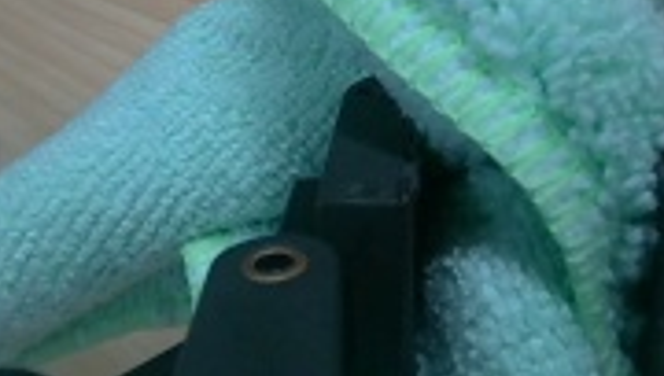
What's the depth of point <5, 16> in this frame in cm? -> 27.8 cm
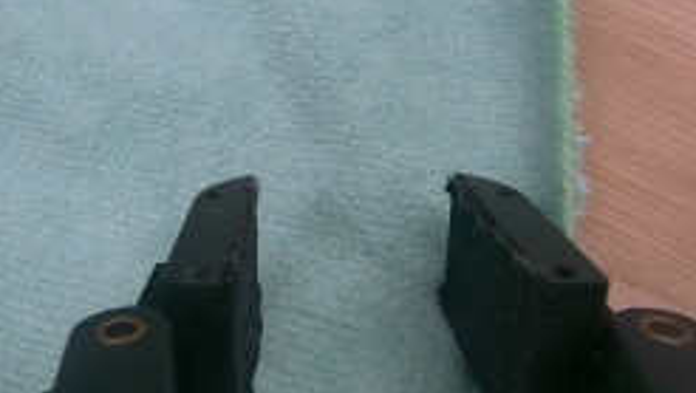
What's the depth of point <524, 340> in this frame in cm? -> 7.2 cm
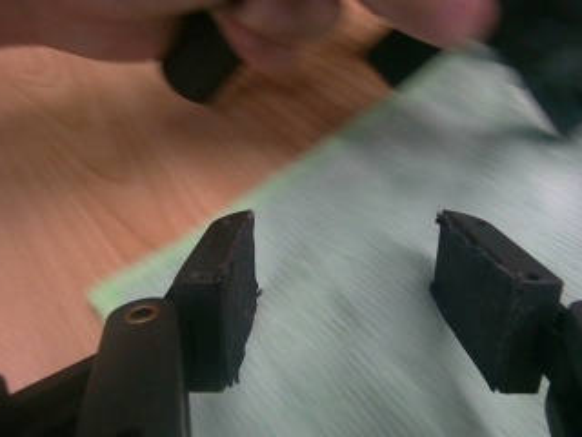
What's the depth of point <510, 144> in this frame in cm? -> 14.5 cm
